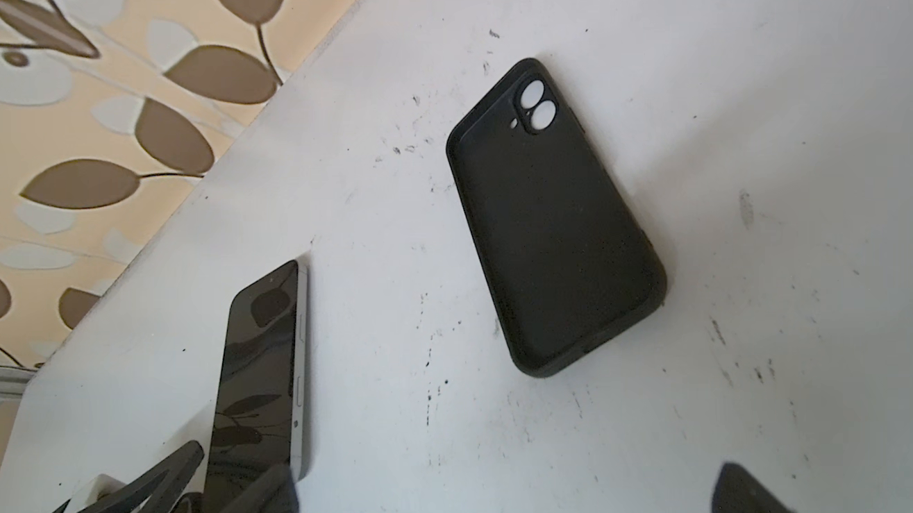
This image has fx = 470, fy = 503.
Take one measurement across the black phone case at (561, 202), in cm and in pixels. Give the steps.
True span ≈ 7.5 cm
Edges: (477, 252), (608, 175)
Apparent span = √((608 − 477)² + (252 − 175)²) = 152 px
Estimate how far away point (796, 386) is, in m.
0.15
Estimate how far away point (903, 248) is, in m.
0.14
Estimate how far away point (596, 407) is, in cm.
18.4
